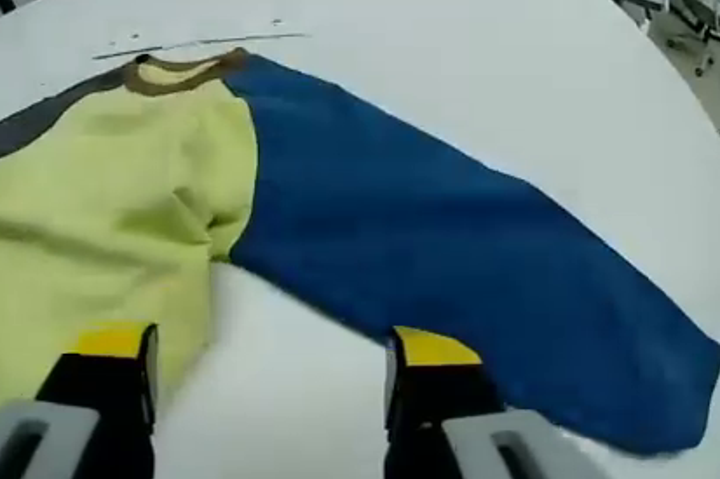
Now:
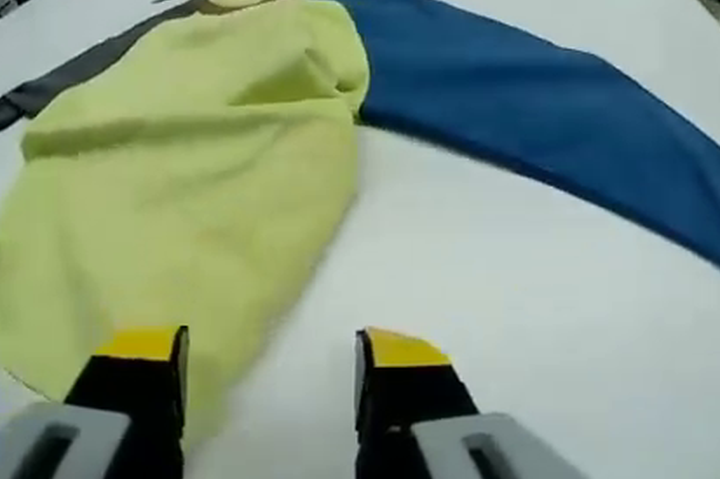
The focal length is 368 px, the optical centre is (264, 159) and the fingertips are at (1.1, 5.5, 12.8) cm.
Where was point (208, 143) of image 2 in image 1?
[93, 266]
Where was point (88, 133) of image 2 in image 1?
[3, 224]
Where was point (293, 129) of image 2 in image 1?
[153, 278]
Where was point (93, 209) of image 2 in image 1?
[6, 302]
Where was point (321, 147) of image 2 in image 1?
[174, 300]
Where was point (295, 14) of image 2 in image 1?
[201, 116]
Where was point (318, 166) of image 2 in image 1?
[170, 317]
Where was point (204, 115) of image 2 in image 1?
[90, 239]
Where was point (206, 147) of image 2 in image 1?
[91, 270]
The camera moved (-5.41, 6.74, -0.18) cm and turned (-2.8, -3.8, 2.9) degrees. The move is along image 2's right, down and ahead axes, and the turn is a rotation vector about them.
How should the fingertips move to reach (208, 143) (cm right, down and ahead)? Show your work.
Same point in image 1: (93, 266)
Lens distortion: too large to triangulate
Estimated depth ≈ 20.8 cm
Right of the camera = (x - centre x) × depth / focal length = (208 - 264) × 20.8 / 368 = -3.2 cm
Down from the camera = (y - centre y) × depth / focal length = (143 - 159) × 20.8 / 368 = -0.9 cm
From the fingertips = (right, down, depth) - fingertips = (-3.2, -0.9, 20.8) - (1.1, 5.5, 12.8) = (-4.3, -6.4, 8.0) cm
Would closing now pinch that exact spot? no
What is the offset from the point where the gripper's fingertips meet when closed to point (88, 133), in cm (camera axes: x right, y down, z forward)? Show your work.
Same point in image 1: (3, 224)
Lens distortion: too large to triangulate
Estimated depth ≈ 24.5 cm
Right of the camera ≈ -12.8 cm
Down from the camera ≈ -1.9 cm
From the fingertips = (right, down, depth) - fingertips = (-12.8, -1.9, 24.5) - (1.1, 5.5, 12.8) = (-13.9, -7.4, 11.7) cm
Would closing now pinch that exact spot? no
